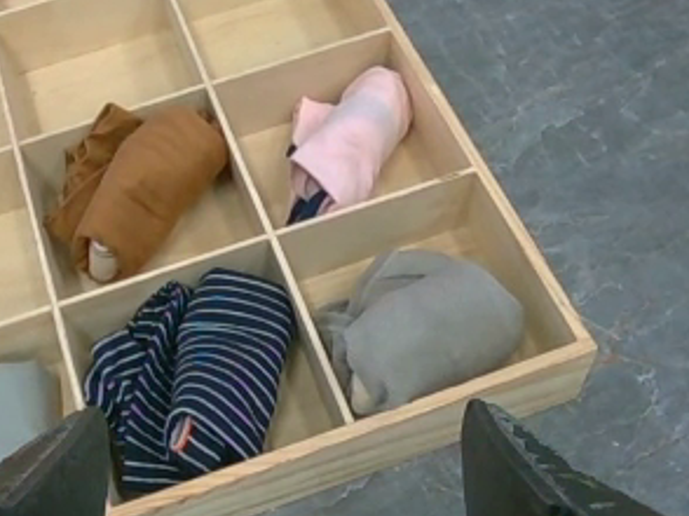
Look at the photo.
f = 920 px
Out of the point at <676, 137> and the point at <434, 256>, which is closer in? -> point at <434, 256>
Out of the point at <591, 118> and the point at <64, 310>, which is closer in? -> point at <64, 310>
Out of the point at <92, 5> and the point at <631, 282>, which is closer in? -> point at <631, 282>
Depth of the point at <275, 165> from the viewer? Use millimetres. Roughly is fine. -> 528
